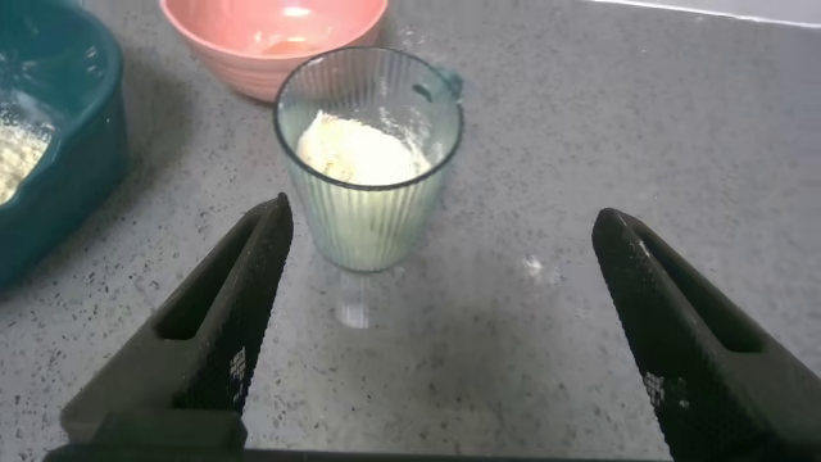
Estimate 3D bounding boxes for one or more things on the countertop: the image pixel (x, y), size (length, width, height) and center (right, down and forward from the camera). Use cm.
- clear ribbed glass cup: [358, 229], [8.7, 8.4, 10.5], [-2.4, -2.9, 23.6] cm

